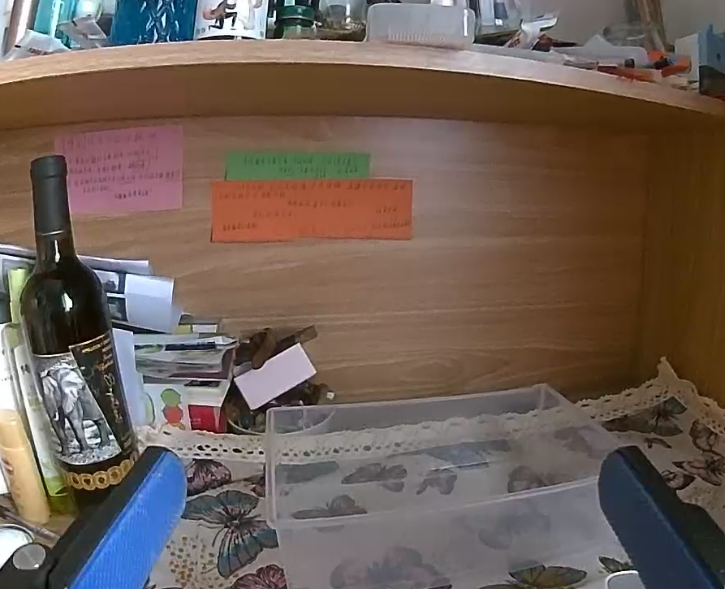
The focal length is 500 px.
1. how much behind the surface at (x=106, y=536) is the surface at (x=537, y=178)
45.8 centimeters
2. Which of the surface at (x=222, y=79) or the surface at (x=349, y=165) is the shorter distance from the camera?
the surface at (x=222, y=79)
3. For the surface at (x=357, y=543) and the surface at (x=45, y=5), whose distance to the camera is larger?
the surface at (x=45, y=5)
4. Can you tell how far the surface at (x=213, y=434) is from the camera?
40.6 centimeters
